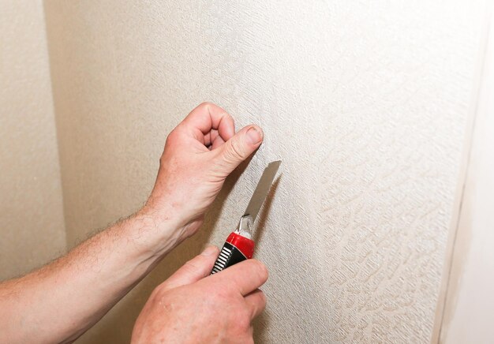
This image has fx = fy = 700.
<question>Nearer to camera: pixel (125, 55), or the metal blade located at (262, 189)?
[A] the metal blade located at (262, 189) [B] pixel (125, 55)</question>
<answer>[A] the metal blade located at (262, 189)</answer>
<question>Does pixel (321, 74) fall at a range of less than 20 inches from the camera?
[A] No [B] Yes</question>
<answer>[A] No</answer>
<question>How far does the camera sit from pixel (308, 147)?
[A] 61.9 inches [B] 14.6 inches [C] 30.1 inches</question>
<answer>[C] 30.1 inches</answer>
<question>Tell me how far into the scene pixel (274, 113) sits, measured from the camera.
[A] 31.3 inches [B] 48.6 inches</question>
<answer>[A] 31.3 inches</answer>
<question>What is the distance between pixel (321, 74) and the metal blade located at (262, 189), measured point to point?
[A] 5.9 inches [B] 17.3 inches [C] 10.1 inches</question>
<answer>[A] 5.9 inches</answer>
